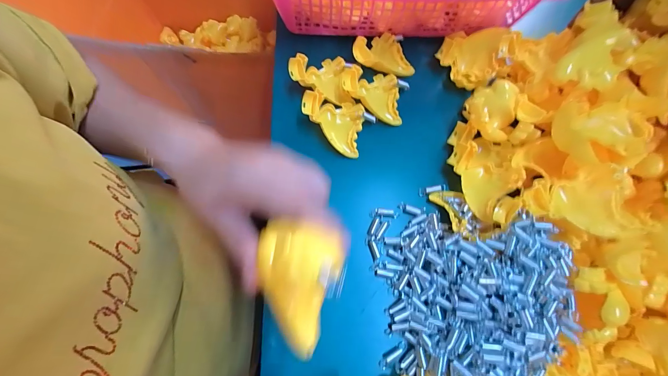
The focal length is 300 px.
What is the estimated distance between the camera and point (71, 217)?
17.3 centimetres

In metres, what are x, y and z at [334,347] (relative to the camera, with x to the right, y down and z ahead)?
(0.001, 0.141, 0.265)

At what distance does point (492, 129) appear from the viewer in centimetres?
29.9

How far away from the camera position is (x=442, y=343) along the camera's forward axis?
0.817 ft

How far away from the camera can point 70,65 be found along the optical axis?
0.26 metres

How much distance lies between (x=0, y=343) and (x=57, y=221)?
6.1 cm

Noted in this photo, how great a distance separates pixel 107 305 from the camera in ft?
0.62

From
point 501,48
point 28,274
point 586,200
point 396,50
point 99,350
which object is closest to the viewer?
point 28,274

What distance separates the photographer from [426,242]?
0.28 m

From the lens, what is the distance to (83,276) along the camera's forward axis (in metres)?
0.18

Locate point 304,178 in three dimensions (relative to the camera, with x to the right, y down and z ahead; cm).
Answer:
(-2.1, -0.7, 21.5)

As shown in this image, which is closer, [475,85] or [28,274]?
[28,274]

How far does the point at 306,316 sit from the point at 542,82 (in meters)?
0.30

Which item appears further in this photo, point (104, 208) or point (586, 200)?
point (586, 200)

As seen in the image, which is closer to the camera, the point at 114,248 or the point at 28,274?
the point at 28,274

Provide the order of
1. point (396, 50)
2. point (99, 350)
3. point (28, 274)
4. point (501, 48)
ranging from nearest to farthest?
point (28, 274) → point (99, 350) → point (501, 48) → point (396, 50)

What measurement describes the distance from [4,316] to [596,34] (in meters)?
0.47

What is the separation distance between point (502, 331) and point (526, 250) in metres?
0.07

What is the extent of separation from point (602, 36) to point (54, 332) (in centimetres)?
45.5

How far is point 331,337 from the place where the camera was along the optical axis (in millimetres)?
269

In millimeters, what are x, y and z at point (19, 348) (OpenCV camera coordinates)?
(-157, 80, 150)

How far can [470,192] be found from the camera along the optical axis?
30.2cm

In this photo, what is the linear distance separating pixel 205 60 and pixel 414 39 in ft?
0.98
